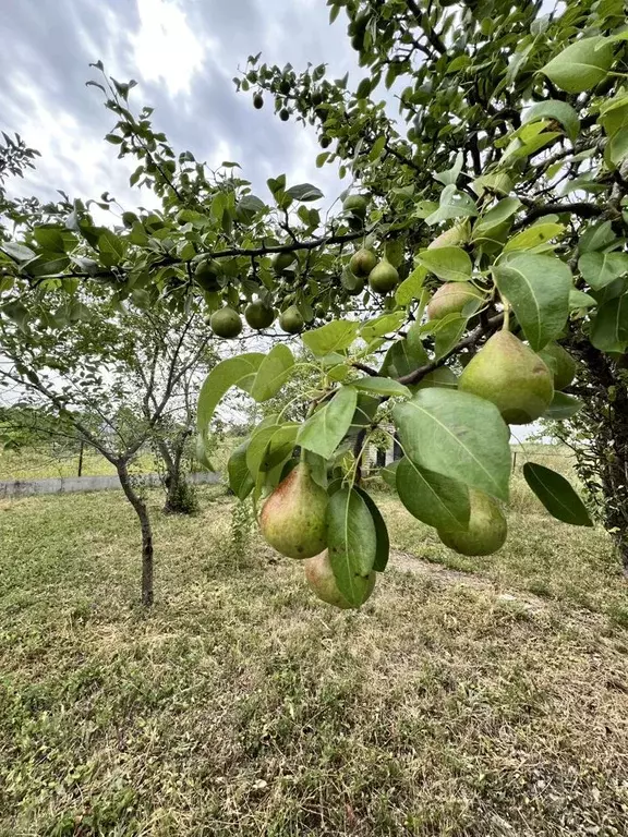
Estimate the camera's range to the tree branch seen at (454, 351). 39.0 centimeters
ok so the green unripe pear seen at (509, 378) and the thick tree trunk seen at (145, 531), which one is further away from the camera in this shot the thick tree trunk
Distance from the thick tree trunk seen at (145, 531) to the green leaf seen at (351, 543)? 238.4 centimeters
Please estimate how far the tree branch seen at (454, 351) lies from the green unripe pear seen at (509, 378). 7.6 centimeters
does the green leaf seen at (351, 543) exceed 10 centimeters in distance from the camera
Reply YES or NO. YES
